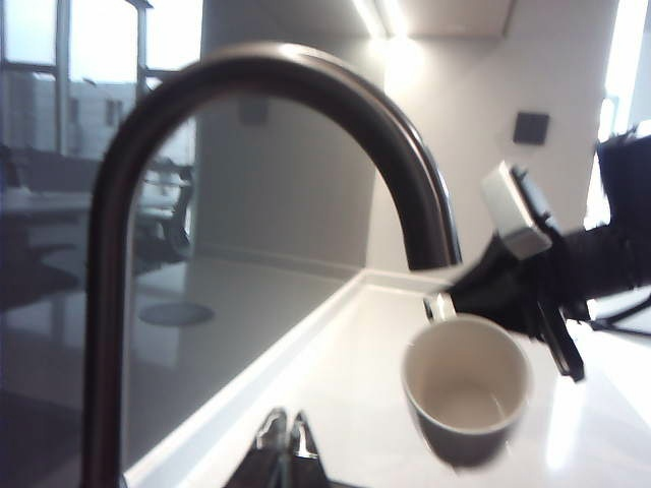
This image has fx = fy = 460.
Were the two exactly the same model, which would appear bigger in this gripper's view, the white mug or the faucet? the faucet
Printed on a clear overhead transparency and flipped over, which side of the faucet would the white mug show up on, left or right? left
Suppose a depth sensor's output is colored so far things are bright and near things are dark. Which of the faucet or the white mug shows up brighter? the white mug
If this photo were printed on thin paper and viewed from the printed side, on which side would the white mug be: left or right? right
